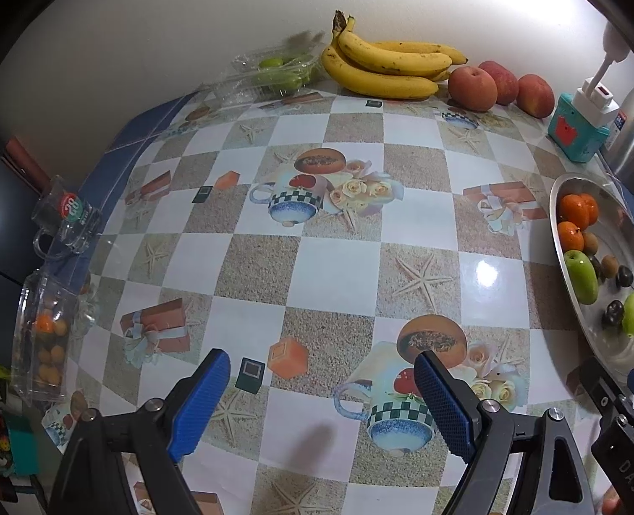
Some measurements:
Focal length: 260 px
Tell me the distance from the viewpoint to the spot at [473, 200]. Report lengths in m. Round it. Answer in JSON.
Answer:
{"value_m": 0.21}
Of the two, the spot at [487, 263] and the spot at [407, 414], which one is farther back? Answer in JSON.
Answer:
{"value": "spot at [487, 263]"}
Report the depth value at the spot at [243, 395]. Report lengths in m. Round it. Answer in JSON.
Answer:
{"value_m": 0.17}
From the spot at [243, 395], how far is the spot at [407, 414] (m)? Round it. Answer in JSON.
Answer:
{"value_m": 0.12}
Tell me the distance from the camera to the spot at [237, 207]. Report lengths in m. Round it. Answer in JSON.
Answer:
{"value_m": 0.25}
Check whether the distance from the camera to the spot at [326, 267] is below 0.09m. Answer in JSON.
Answer:
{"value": false}
